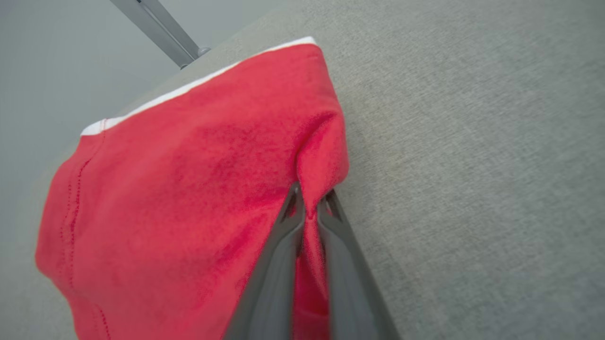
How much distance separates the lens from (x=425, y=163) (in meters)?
0.128

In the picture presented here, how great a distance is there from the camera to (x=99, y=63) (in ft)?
1.726

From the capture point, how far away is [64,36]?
0.462m

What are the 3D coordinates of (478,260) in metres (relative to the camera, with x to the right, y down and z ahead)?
(0.080, 0.041, 0.102)

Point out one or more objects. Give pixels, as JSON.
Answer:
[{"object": "red garment", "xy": [189, 189]}]

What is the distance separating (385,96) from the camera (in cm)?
15.6

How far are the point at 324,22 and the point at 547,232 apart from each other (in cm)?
22.4

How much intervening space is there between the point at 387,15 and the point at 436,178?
15.2cm

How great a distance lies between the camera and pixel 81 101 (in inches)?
22.62

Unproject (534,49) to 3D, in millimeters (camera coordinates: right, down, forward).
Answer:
(145, -74, 137)

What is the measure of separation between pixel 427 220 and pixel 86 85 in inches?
30.30

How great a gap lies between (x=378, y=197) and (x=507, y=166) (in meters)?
0.065

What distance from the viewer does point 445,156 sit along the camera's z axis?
126 mm

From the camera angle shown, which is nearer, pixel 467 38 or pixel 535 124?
pixel 535 124

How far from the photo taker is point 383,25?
0.190 metres

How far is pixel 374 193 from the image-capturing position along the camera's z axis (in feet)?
0.427

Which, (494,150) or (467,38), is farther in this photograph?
(467,38)

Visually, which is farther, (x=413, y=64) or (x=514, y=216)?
(x=413, y=64)
